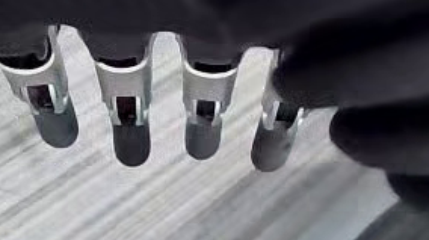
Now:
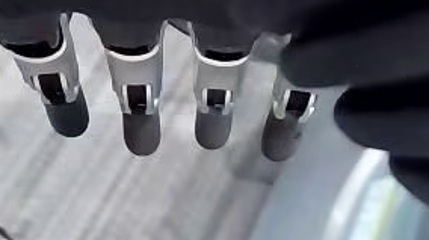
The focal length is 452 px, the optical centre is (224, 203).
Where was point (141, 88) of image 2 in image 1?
on the gripper
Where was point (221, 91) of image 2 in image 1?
on the gripper
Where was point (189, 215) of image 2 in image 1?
[239, 211]
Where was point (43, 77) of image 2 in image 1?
on the gripper
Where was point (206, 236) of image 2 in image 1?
[246, 236]
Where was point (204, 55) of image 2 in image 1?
on the gripper
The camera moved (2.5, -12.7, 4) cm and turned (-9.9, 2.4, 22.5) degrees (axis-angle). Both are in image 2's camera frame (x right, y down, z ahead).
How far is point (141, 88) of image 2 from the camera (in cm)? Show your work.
Same point in image 1: it moves with the camera, so can't triangulate
Depth ≈ 15.9 cm
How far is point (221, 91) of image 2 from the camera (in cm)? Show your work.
Same point in image 1: it moves with the camera, so can't triangulate
Depth ≈ 16.4 cm
